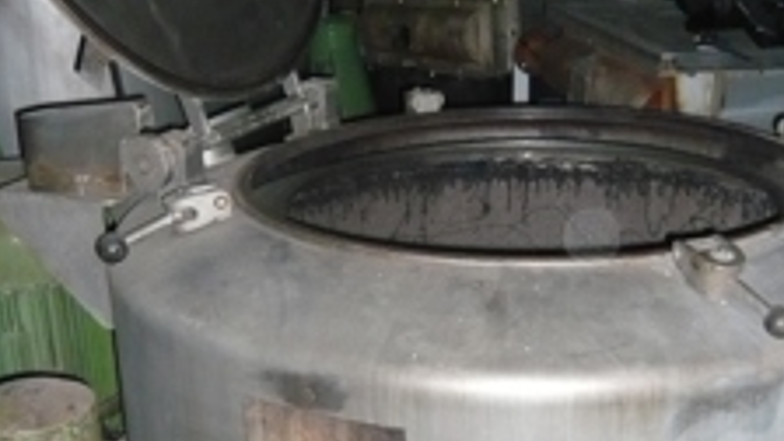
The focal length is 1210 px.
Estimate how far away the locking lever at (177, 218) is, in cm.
165.3
